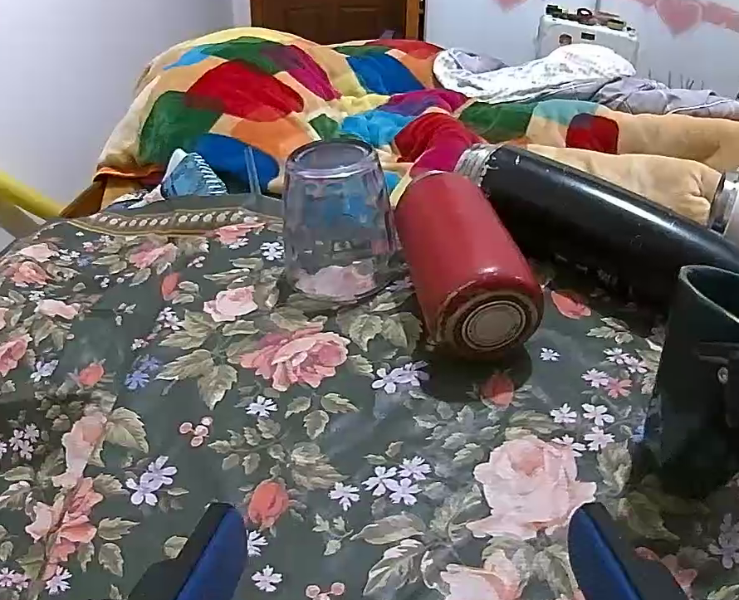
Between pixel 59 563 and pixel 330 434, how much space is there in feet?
0.489

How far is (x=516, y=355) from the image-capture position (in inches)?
10.44

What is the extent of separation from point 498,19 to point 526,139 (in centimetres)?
147.0

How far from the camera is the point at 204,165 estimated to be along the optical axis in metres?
0.607

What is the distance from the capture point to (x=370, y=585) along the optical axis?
0.175 metres

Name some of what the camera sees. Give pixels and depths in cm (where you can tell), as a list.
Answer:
- cup (719, 383): 14.3 cm
- colourful quilt (325, 93): 82.7 cm
- floral cloth (325, 466): 22.0 cm
- red flask (474, 275): 23.1 cm
- black flask (607, 230): 27.7 cm
- clear glass (337, 230)

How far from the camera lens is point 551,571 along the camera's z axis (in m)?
0.173

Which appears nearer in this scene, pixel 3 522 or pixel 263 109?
pixel 3 522

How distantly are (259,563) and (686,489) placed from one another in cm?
19.0

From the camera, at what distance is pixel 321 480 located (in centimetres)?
21.5

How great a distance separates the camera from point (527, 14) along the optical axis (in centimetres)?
180.0

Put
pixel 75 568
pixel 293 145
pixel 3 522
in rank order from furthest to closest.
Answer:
pixel 293 145, pixel 3 522, pixel 75 568

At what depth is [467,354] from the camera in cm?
25.2

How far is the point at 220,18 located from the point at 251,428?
2733 millimetres

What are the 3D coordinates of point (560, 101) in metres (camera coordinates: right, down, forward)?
(0.309, -0.342, 0.769)

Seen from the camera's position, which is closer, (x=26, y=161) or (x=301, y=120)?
(x=301, y=120)

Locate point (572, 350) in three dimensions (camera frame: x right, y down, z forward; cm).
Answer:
(11.2, 2.6, 26.6)

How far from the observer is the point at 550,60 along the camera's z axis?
36.94 inches
